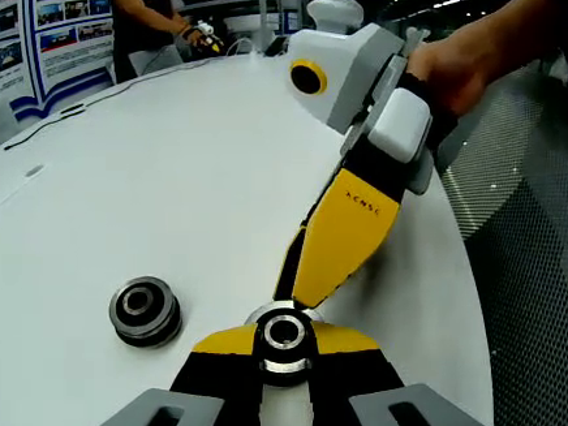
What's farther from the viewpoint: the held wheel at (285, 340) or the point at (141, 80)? the point at (141, 80)
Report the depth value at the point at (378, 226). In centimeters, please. 10.2 cm
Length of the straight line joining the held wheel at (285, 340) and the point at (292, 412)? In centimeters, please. 3.8 cm
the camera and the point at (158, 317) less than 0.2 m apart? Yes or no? yes
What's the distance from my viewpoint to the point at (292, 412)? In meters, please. 0.107 m
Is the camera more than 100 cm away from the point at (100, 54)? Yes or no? yes
